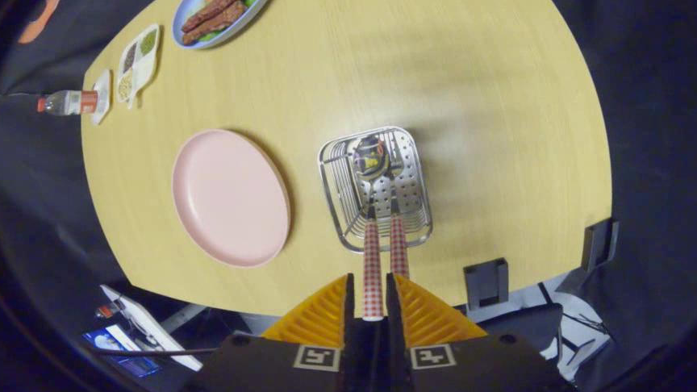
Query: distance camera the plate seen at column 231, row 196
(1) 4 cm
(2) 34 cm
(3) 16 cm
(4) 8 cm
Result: (2) 34 cm
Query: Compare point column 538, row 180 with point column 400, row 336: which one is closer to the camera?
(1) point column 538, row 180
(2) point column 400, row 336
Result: (2) point column 400, row 336
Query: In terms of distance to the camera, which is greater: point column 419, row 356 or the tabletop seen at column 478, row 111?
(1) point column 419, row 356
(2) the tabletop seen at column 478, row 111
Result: (2) the tabletop seen at column 478, row 111
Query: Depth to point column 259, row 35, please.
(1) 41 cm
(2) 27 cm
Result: (2) 27 cm
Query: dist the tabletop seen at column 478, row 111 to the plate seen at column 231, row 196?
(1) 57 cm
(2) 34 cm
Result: (2) 34 cm
